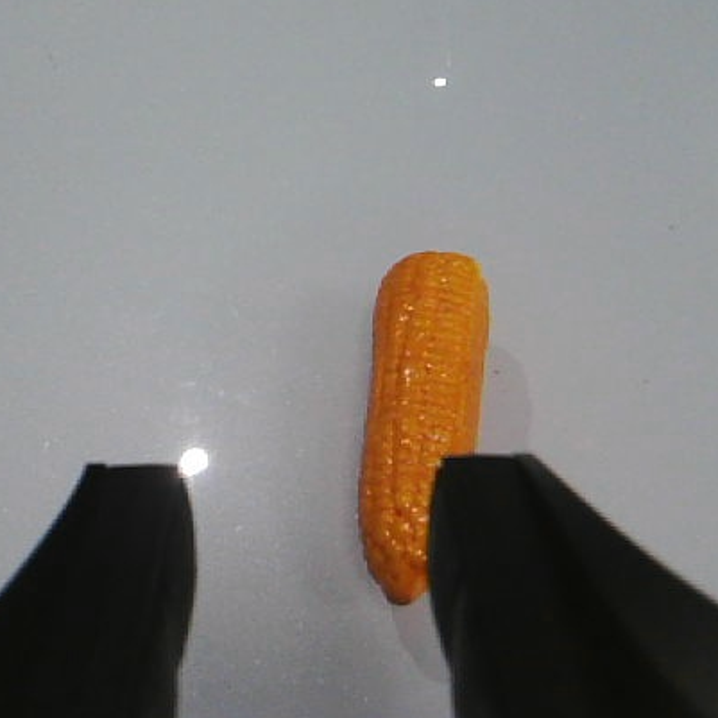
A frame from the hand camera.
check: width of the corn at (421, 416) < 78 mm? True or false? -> true
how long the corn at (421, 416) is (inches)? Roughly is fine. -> It's about 5 in long.
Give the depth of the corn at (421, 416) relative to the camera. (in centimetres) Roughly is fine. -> Around 30 cm.
